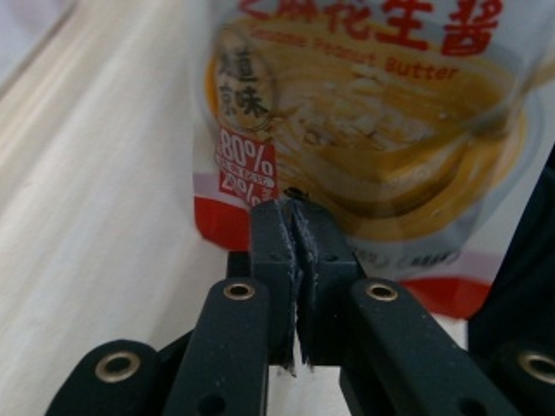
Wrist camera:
far object the point at (526,318) vs the point at (82,264)	the point at (526,318)
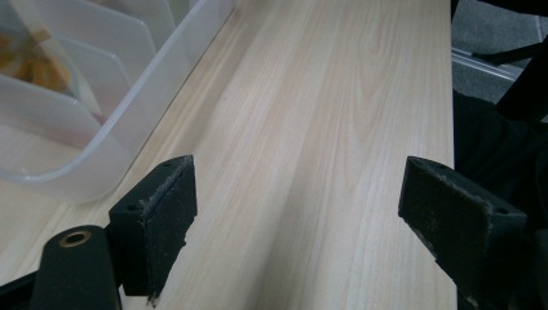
far object the point at (94,198) vs the point at (321,136)	the point at (321,136)
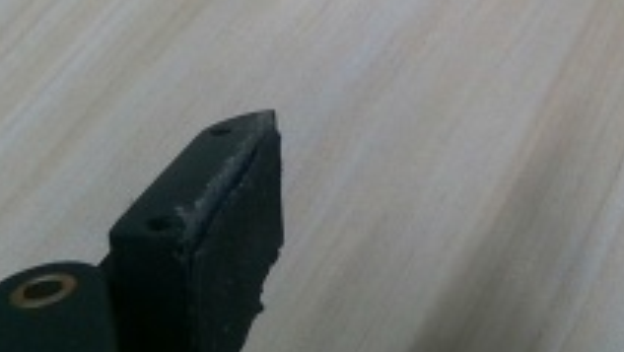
far object the point at (453,306) vs the point at (306,57)	the point at (306,57)
